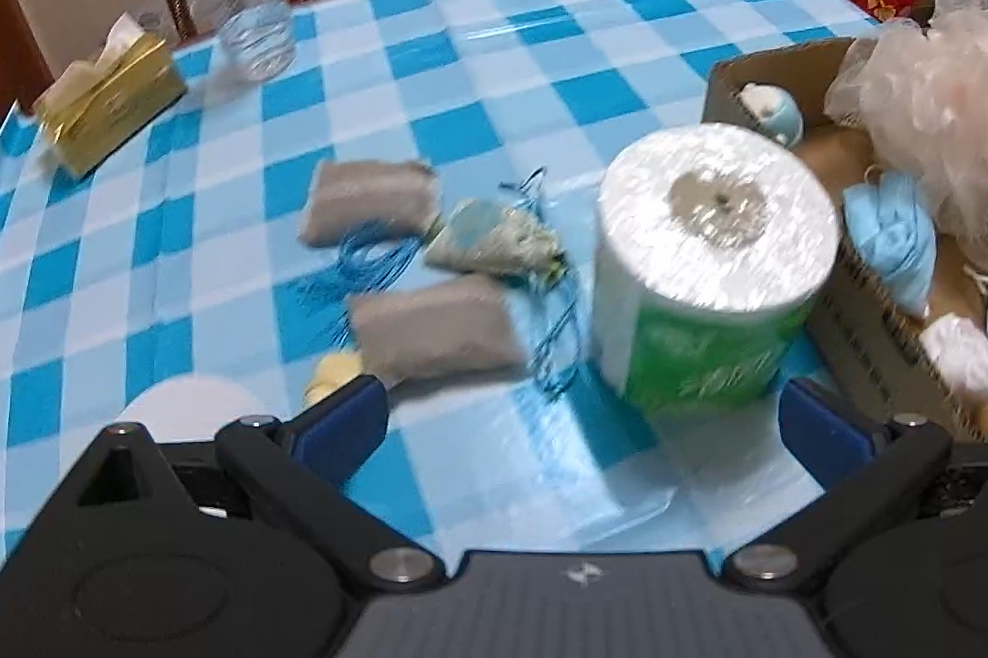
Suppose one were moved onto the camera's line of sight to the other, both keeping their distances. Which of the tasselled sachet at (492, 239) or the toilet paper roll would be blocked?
the tasselled sachet
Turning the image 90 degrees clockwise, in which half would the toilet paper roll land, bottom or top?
bottom
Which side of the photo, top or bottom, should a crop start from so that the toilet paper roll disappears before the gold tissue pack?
bottom
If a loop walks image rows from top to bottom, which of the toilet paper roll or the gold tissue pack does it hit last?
the toilet paper roll
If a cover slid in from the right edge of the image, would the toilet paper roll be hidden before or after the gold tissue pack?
before
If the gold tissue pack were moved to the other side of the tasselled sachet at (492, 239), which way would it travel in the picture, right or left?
right
